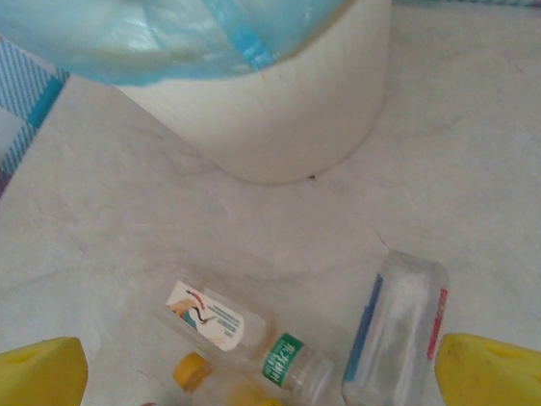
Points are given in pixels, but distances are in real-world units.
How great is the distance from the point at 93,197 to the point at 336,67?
1.196 ft

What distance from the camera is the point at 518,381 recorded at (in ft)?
0.221

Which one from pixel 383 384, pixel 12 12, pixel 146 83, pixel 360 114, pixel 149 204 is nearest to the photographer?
pixel 12 12

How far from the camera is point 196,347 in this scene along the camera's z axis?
0.369 metres

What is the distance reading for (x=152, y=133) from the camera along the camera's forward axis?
18.81 inches

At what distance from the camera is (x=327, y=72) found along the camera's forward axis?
0.777ft

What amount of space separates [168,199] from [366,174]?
222 millimetres

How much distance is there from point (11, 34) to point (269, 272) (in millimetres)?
275

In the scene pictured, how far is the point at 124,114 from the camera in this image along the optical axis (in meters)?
0.504

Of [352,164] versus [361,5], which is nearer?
[361,5]

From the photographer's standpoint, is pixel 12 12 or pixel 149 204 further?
pixel 149 204

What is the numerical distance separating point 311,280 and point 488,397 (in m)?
0.284

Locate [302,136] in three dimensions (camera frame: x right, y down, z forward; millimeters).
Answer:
(25, -51, 294)

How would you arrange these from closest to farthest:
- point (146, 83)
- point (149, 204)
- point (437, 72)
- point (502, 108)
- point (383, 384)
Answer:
1. point (146, 83)
2. point (383, 384)
3. point (502, 108)
4. point (437, 72)
5. point (149, 204)

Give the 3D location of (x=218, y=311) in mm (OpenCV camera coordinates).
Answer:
(-43, 91, 312)

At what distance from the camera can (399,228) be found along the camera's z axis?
348 mm

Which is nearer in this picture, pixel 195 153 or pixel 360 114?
pixel 360 114

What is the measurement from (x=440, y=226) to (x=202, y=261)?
23.3 centimetres

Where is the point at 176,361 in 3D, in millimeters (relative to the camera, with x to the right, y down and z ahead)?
(-94, 159, 371)

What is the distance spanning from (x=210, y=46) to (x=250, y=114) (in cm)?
8.3

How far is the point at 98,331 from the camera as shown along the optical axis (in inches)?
16.14

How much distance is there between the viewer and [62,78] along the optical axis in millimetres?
625

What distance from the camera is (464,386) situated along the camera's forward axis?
3.25 inches
